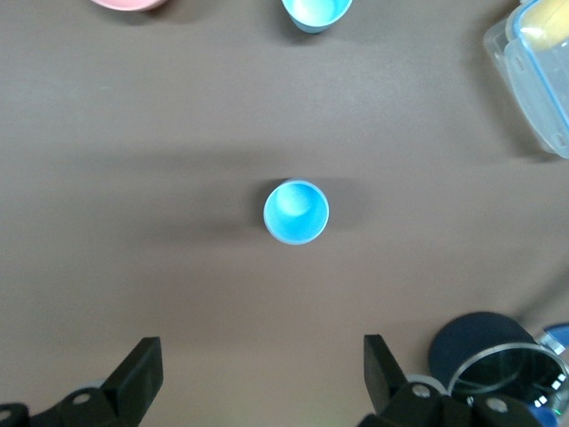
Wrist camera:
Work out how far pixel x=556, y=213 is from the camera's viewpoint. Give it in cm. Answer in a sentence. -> Looking through the camera, pixel x=556, y=213 is about 48.0 cm away.
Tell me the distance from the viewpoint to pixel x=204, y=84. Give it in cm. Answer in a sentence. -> The distance from the camera to pixel x=204, y=84 is 44.3 cm.
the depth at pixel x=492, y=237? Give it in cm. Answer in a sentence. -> The camera is separated from pixel x=492, y=237 by 49.2 cm.
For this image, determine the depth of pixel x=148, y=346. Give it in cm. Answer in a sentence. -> The distance from the camera to pixel x=148, y=346 comes out to 13.7 cm.
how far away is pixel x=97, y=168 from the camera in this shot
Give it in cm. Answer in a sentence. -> The camera is separated from pixel x=97, y=168 by 47.7 cm.
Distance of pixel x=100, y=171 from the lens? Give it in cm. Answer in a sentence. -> Pixel x=100, y=171 sits 47.8 cm from the camera.
